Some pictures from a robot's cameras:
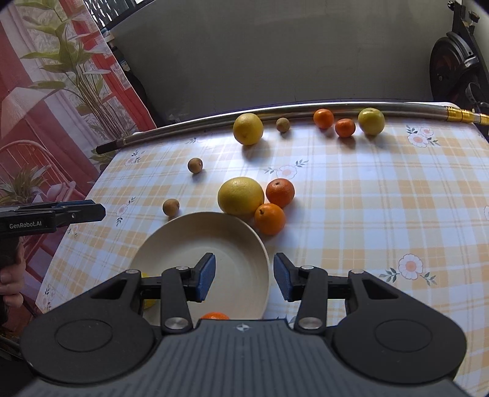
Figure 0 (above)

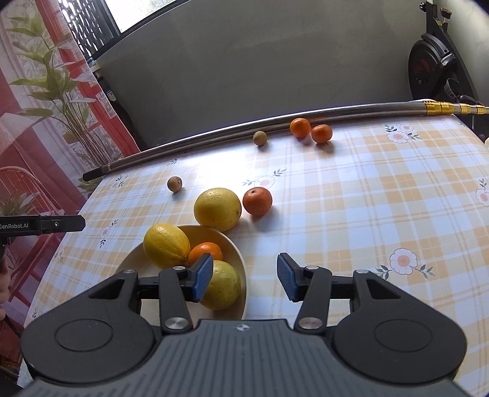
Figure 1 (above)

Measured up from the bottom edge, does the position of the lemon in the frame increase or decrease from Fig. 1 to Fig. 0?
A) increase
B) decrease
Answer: A
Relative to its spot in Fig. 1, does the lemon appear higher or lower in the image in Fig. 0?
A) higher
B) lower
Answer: A
